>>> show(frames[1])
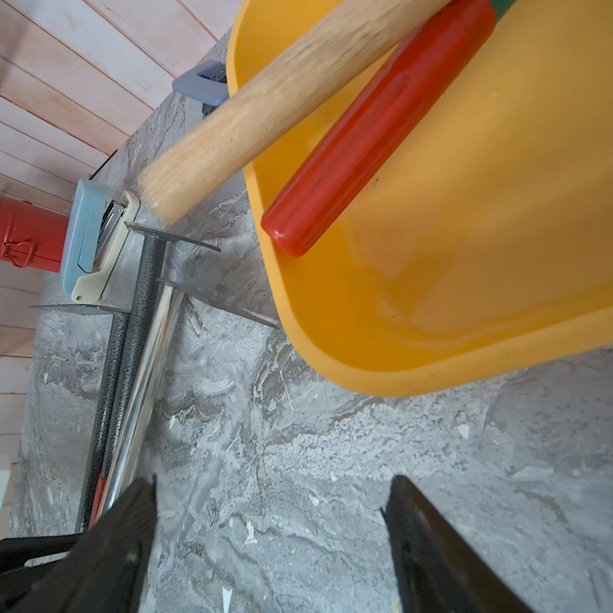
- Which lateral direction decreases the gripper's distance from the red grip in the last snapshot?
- Right.
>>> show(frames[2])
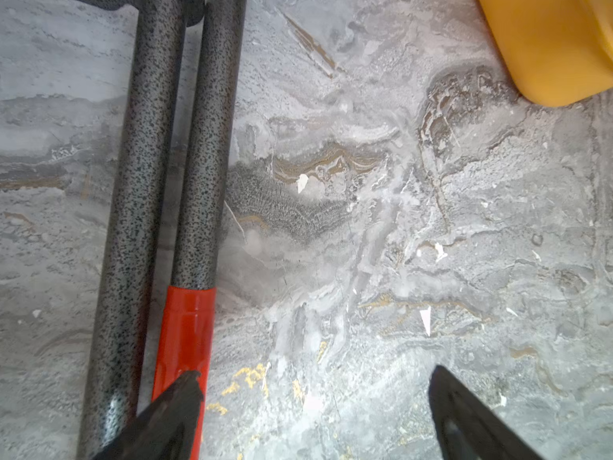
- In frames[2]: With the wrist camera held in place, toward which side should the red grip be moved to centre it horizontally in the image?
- Right.
